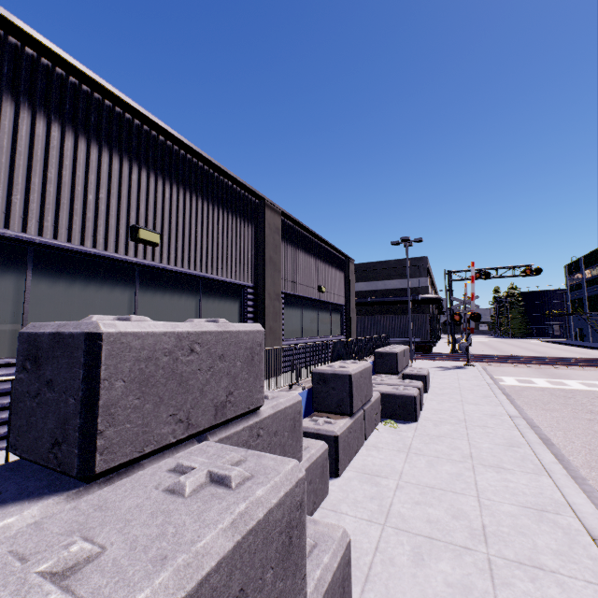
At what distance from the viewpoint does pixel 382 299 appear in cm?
3481

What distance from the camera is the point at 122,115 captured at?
4980mm

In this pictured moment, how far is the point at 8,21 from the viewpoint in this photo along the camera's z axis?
3533 mm

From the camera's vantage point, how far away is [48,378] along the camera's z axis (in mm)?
2004

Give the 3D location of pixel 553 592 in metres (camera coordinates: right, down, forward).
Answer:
(2.67, 3.08, 3.13)

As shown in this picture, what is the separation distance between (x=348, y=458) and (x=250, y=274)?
4.94 metres

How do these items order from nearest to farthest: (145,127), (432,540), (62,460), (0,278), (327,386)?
(62,460) < (0,278) < (432,540) < (145,127) < (327,386)

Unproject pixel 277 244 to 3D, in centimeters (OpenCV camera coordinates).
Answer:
(-63, -164, 898)

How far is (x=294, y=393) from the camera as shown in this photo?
433 centimetres

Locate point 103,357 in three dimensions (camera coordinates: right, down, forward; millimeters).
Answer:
(-1234, 368, 1885)

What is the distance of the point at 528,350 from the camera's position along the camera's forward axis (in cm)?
3797

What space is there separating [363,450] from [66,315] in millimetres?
6292

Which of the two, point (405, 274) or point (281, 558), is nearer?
point (281, 558)

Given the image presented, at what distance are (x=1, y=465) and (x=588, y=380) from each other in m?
23.7

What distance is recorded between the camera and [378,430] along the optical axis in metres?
8.16

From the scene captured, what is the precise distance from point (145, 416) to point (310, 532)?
6.53 ft

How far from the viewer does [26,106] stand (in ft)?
12.5

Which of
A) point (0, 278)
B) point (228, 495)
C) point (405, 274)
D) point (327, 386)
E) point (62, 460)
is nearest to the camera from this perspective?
point (228, 495)

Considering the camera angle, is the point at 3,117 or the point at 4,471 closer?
the point at 4,471

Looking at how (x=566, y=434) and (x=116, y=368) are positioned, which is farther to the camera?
(x=566, y=434)

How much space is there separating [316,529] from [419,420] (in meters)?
7.09

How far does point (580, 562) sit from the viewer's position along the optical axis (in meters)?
3.53

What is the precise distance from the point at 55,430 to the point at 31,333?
74cm
